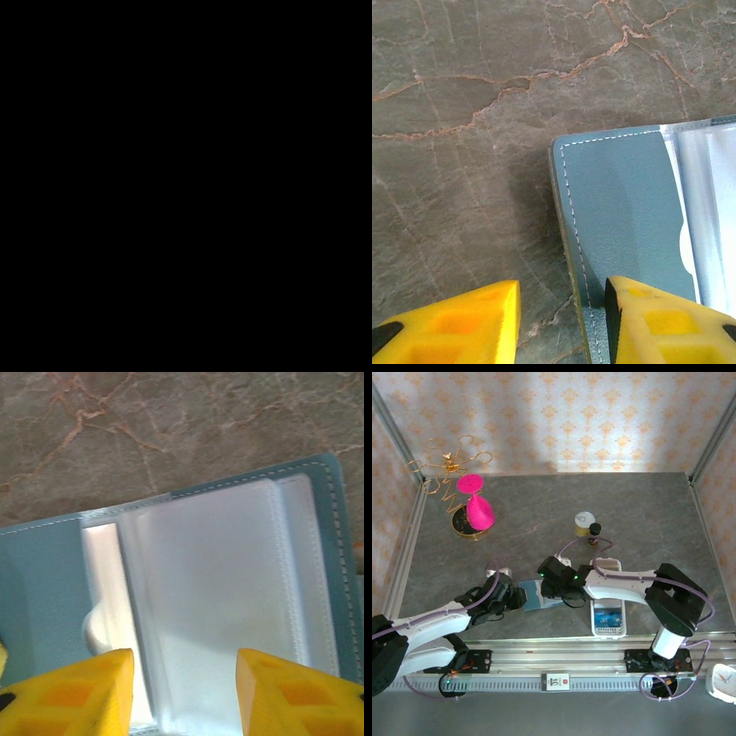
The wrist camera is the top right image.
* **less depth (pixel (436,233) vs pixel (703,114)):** Pixel (436,233).
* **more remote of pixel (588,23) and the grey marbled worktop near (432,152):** Pixel (588,23).
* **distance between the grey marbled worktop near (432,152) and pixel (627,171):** 0.069 m.
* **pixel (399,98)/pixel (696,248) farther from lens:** Pixel (696,248).
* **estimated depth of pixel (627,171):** 0.112 m.
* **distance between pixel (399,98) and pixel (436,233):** 0.043 m.
